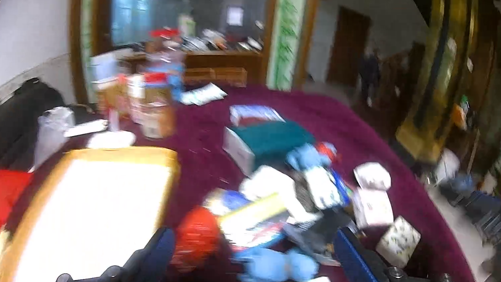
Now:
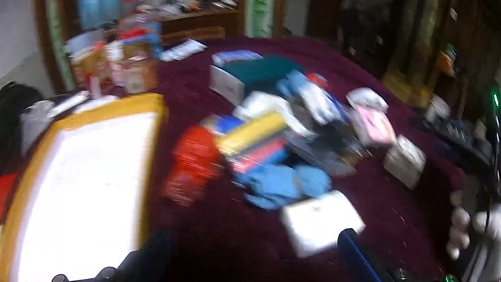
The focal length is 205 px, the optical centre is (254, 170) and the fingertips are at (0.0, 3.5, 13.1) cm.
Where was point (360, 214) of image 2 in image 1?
out of view
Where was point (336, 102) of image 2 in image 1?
[339, 184]
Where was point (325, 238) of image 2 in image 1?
out of view
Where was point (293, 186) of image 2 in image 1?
[283, 271]
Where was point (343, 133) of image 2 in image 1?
[341, 218]
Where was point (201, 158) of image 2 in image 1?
[203, 237]
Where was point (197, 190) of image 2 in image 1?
[198, 261]
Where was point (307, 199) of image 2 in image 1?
out of view
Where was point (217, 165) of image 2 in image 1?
[217, 244]
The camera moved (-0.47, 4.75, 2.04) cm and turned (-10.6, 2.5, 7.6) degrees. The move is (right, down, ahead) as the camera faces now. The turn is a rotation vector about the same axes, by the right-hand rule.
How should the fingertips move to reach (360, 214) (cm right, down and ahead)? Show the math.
Same point in image 1: out of view, so can't triangulate
Estimated depth ≈ 19.7 cm
Right of the camera ≈ 11.4 cm
Down from the camera ≈ 4.8 cm
Offset = (right, down, depth) - fingertips = (11.4, 4.8, 19.7) - (0.0, 3.5, 13.1) = (11.4, 1.3, 6.6) cm
If I closed now, would that point be between the fingertips? no
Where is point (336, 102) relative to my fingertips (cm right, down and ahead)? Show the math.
Same point in image 1: (339, 184)
Lens distortion: too large to triangulate
Estimated depth ≈ 25.0 cm
Right of the camera ≈ 11.0 cm
Down from the camera ≈ -9.1 cm
Offset = (right, down, depth) - fingertips = (11.0, -9.1, 25.0) - (0.0, 3.5, 13.1) = (11.0, -12.6, 11.9) cm
If I closed now, would that point be between the fingertips? no
